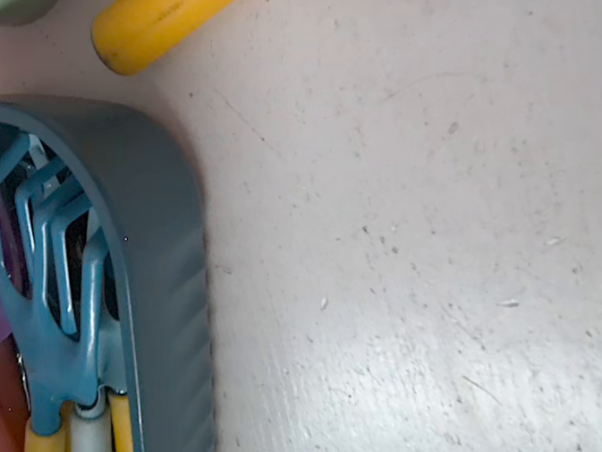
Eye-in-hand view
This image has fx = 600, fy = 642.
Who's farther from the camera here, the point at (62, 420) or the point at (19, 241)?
The point at (62, 420) is further away.

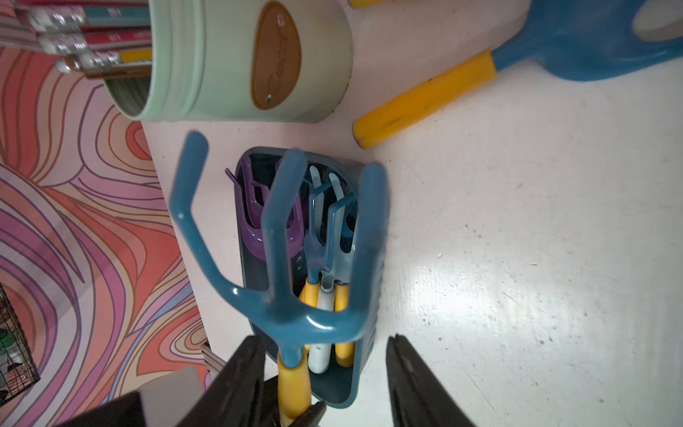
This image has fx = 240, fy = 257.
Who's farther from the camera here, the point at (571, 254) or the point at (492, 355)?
The point at (492, 355) is further away.

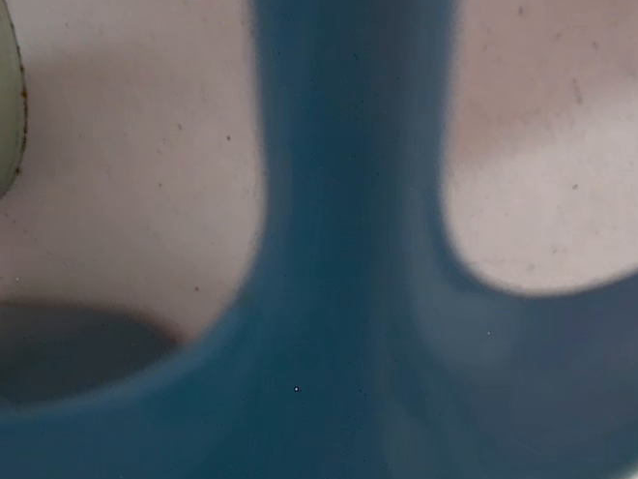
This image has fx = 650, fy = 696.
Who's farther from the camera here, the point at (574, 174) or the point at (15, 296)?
The point at (15, 296) is further away.

